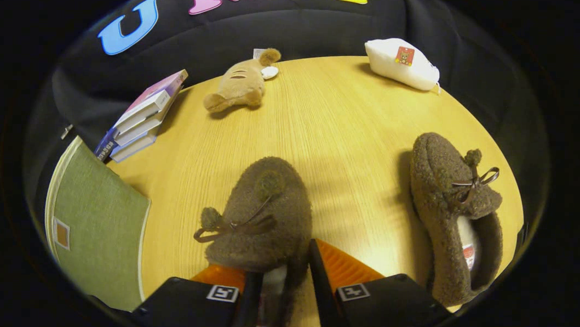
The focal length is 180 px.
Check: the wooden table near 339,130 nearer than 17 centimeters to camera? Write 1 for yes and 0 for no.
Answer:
0
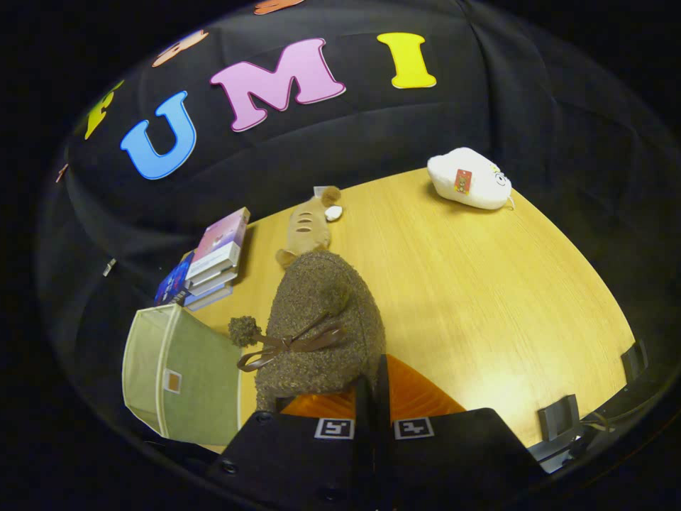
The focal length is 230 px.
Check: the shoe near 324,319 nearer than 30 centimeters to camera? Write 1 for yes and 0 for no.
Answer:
1
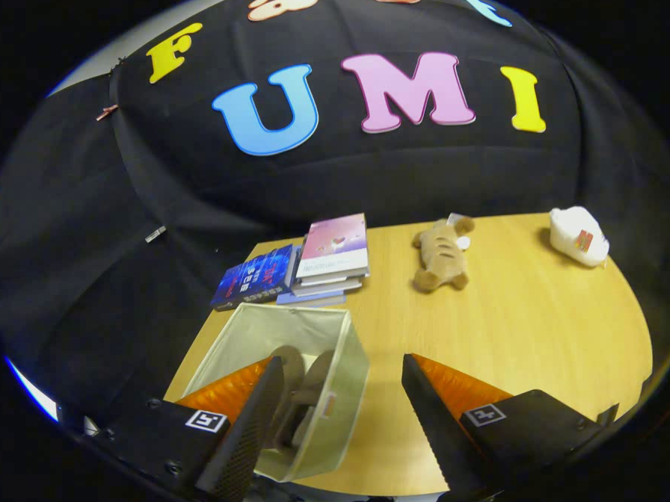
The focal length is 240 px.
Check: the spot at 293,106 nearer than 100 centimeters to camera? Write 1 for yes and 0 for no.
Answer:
1
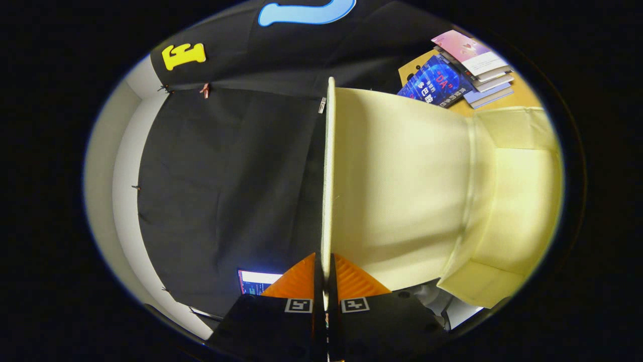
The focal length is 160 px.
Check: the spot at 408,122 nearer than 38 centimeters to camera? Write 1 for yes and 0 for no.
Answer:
1
